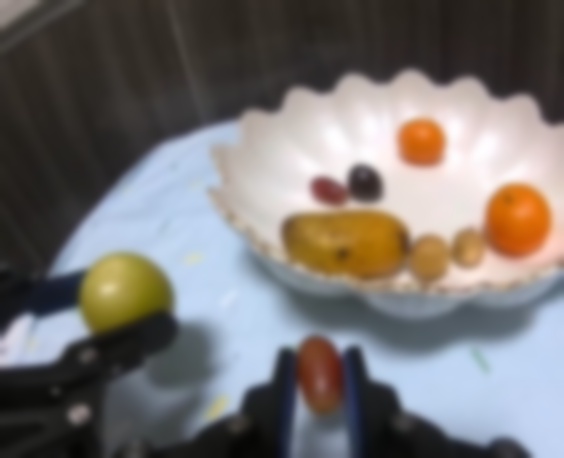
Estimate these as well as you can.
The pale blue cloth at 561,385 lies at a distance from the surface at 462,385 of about six centimetres.
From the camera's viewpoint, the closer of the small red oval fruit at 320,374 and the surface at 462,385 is the small red oval fruit at 320,374.
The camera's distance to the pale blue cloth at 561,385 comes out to twelve centimetres.
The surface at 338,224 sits eighteen centimetres from the camera.
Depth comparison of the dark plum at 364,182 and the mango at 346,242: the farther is the dark plum.
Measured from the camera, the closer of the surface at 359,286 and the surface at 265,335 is the surface at 359,286.
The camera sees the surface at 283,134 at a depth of thirty centimetres.
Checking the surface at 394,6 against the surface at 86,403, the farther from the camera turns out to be the surface at 394,6.
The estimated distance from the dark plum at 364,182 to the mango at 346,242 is nine centimetres.
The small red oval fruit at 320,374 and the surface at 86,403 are eight centimetres apart.
